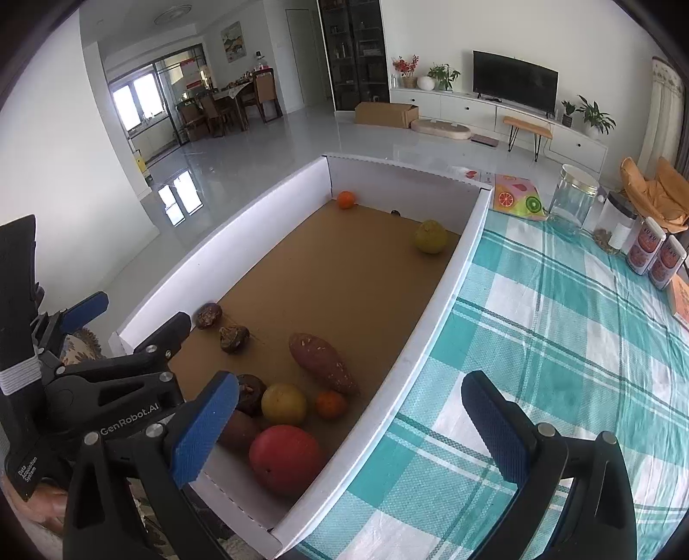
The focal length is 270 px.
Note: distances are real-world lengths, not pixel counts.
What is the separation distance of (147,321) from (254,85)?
4.08m

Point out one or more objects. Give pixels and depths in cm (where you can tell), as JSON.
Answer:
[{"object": "glass jar", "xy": [573, 199]}, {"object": "teal checked cloth", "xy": [538, 328], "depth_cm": 29.0}, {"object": "television", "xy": [515, 85]}]

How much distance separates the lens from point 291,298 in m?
0.36

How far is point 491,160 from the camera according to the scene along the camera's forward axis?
67.32 inches

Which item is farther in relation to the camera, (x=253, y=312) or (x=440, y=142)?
(x=440, y=142)

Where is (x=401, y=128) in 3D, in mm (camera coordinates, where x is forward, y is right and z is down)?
(2255, 537, -1701)

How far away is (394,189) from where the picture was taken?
416 mm

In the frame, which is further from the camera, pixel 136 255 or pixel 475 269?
pixel 136 255

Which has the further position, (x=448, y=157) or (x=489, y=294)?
(x=448, y=157)

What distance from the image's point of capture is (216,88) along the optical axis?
10.070 feet

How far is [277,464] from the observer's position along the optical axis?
0.18 metres

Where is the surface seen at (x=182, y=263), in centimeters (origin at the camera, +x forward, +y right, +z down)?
(29.3, -21.5, -4.3)

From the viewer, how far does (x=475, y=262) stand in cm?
37.2

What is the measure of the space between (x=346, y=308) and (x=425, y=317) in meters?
0.15

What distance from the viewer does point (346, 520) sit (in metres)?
0.19

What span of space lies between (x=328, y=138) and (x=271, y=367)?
256.8 cm

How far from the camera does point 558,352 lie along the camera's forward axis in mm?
263

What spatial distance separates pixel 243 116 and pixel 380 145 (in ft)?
8.31
